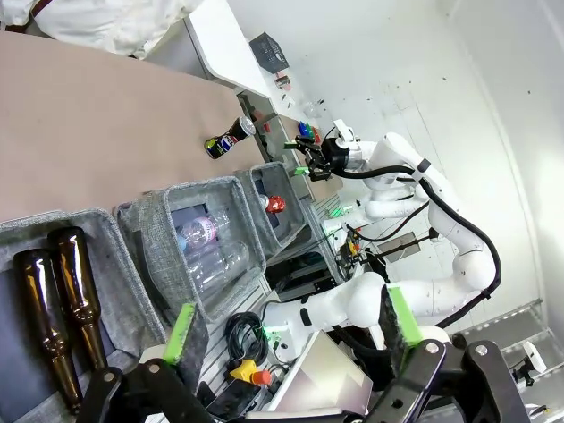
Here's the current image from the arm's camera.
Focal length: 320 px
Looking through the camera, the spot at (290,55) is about 3.41m away.
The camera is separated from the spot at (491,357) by 0.08m.
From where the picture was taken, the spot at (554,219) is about 2.52m away.
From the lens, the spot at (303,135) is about 2.29m away.
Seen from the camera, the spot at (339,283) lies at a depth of 2.07m.
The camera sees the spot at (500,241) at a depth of 3.13m.
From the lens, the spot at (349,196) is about 3.48m away.
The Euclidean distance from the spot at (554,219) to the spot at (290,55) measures 3.41m.
